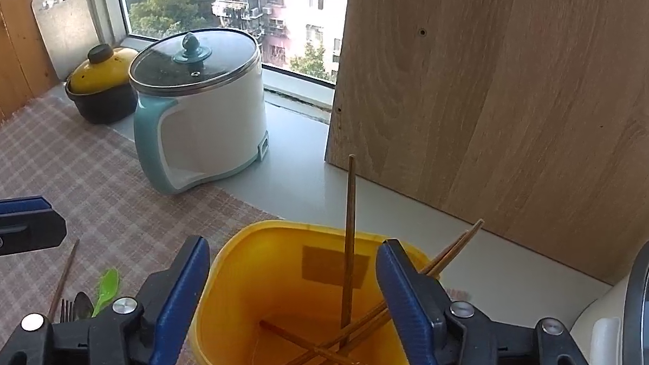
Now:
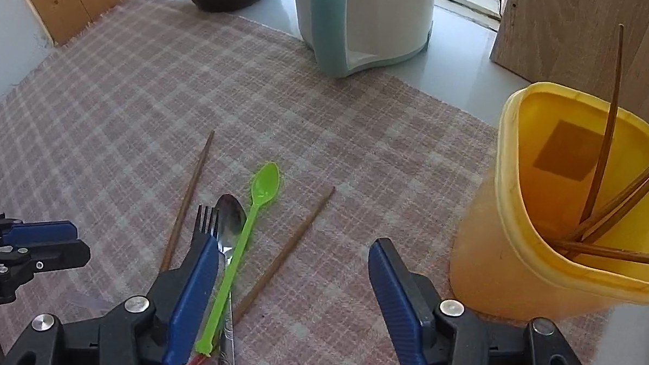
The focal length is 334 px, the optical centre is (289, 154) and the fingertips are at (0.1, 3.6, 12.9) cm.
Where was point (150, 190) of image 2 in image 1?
[34, 283]
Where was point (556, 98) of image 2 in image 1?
[287, 230]
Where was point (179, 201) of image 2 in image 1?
[53, 294]
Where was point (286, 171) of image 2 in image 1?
[125, 275]
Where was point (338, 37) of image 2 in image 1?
[159, 166]
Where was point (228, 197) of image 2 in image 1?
[82, 295]
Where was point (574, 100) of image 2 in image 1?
[308, 230]
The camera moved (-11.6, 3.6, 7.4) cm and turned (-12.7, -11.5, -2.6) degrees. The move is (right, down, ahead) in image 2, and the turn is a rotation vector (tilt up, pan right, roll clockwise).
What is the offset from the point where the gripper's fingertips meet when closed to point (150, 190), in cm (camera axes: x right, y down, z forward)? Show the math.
Same point in image 1: (34, 283)
Lens distortion: too large to triangulate
Depth by eye: about 31.5 cm
Right of the camera: about -14.0 cm
Down from the camera: about 3.7 cm
From the fingertips = (right, down, depth) - fingertips = (-14.0, 3.7, 31.5) - (0.1, 3.6, 12.9) = (-14.1, 0.1, 18.6) cm
If I closed now, would that point be between the fingertips? no
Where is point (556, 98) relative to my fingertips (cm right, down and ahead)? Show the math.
Same point in image 1: (287, 230)
Lens distortion: too large to triangulate
Depth by eye: about 14.9 cm
Right of the camera: about 15.8 cm
Down from the camera: about -3.3 cm
From the fingertips = (right, down, depth) - fingertips = (15.8, -3.3, 14.9) - (0.1, 3.6, 12.9) = (15.7, -6.9, 2.0) cm
If I closed now, would that point be between the fingertips? no
